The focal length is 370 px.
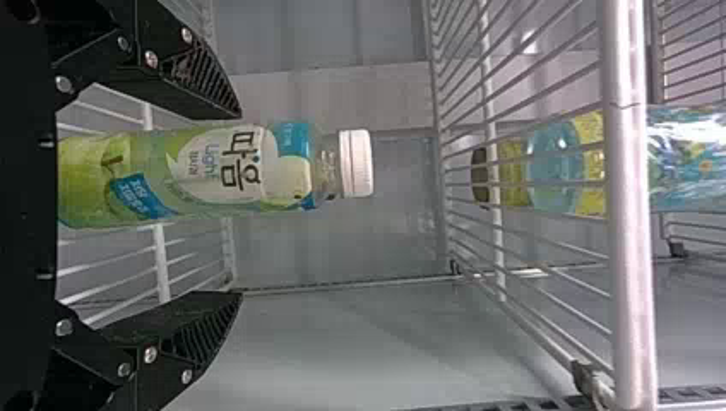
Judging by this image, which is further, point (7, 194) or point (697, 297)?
point (697, 297)

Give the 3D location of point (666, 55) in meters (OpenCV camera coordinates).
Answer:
(0.371, -0.185, 0.460)

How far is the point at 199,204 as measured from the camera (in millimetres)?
205

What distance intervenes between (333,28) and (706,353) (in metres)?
0.481

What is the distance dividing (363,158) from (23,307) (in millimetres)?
162

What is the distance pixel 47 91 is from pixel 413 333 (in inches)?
10.78

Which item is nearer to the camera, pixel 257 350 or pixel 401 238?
pixel 257 350

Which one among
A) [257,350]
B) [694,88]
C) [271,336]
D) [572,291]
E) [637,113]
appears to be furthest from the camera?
[694,88]

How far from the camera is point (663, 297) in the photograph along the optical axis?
338mm

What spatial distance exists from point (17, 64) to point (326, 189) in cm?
15.1

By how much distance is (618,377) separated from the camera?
15.6 centimetres

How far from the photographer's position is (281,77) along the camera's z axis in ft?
1.535

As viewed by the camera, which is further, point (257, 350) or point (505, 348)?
point (257, 350)

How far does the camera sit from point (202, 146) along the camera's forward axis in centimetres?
19.9

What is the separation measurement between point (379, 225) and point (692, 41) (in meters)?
0.436

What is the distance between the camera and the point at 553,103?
47.1cm

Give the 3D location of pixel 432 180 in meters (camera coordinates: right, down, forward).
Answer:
(0.084, -0.031, 0.495)

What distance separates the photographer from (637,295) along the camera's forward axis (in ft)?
0.483

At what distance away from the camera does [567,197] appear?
0.201m

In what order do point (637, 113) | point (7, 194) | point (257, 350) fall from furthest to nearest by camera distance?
point (257, 350)
point (637, 113)
point (7, 194)

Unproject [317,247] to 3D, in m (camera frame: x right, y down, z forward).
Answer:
(-0.068, 0.058, 0.492)

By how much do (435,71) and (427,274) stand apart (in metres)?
0.262

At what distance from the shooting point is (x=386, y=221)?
0.493m
